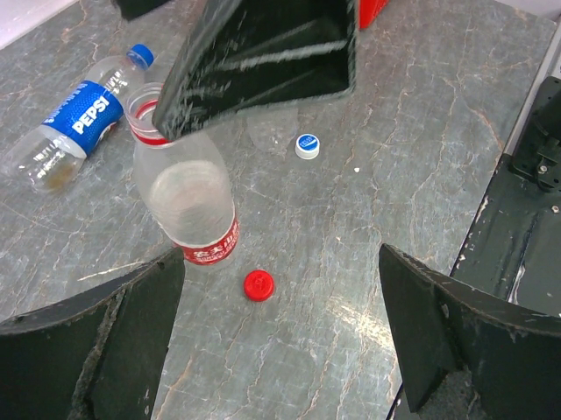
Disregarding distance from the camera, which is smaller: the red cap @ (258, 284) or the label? The red cap
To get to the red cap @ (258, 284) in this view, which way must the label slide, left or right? Right
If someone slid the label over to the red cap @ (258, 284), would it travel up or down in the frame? Down
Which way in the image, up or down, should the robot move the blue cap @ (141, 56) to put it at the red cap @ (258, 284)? Down
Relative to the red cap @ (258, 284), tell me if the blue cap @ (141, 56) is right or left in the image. Left
